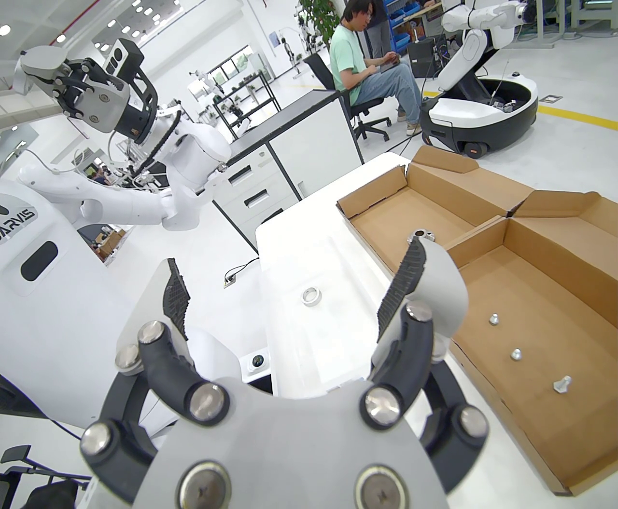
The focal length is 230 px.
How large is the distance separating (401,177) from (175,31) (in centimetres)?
620.2

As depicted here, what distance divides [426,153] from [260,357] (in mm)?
897

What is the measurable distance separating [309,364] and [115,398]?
0.434 meters

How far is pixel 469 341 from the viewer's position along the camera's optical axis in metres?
0.348

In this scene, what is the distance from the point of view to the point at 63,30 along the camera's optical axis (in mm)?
3810

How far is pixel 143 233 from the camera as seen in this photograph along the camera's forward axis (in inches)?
168.50

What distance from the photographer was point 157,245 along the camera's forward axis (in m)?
3.487

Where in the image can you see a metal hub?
[420, 236]

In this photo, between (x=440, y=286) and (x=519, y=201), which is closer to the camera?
(x=440, y=286)

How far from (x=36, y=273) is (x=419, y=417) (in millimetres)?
552

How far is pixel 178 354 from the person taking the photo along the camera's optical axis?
0.074m

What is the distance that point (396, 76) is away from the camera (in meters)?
1.918

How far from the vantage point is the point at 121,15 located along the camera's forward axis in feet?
13.386

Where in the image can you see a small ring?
(312,295)

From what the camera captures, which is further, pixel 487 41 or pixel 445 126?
pixel 445 126

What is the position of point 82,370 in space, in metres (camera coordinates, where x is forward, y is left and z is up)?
(0.330, 0.316, -0.186)

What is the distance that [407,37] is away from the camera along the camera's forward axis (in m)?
3.813

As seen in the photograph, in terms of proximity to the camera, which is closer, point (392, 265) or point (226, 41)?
point (392, 265)

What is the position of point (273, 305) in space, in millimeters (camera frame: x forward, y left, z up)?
(606, 62, -155)
